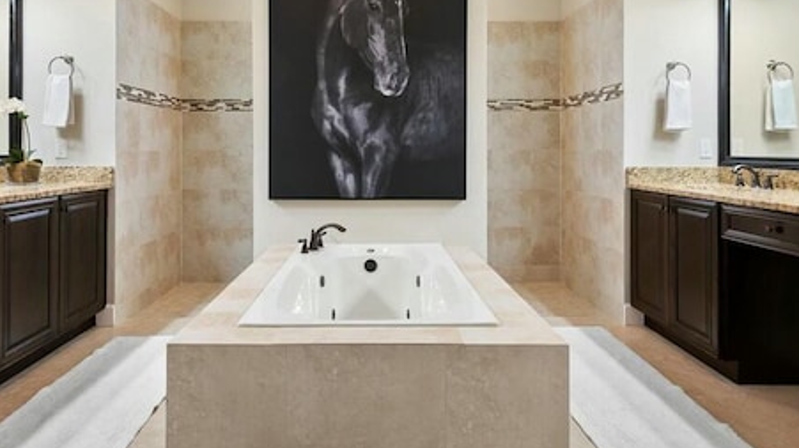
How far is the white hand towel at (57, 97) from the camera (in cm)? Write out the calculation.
Edges: (60, 72), (56, 128)
Real size: about 33.3 cm
Size in the image = sqrt((60 - 56)^2 + (128 - 72)^2) = 56 px
Focal length: about 590 px
Depth = focal length * real size / size in the image = 590 * 33.3 / 56 = 350.8 cm
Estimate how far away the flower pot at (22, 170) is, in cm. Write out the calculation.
Edges: (6, 172), (43, 167)
Real size: about 20.9 cm
Size in the image = sqrt((43 - 6)^2 + (172 - 167)^2) = 37 px
Depth = focal length * real size / size in the image = 590 * 20.9 / 37 = 333.3 cm
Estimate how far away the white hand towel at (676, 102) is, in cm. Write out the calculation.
Edges: (679, 80), (677, 131)
Real size: about 31.2 cm
Size in the image = sqrt((679 - 677)^2 + (131 - 80)^2) = 51 px
Depth = focal length * real size / size in the image = 590 * 31.2 / 51 = 360.9 cm
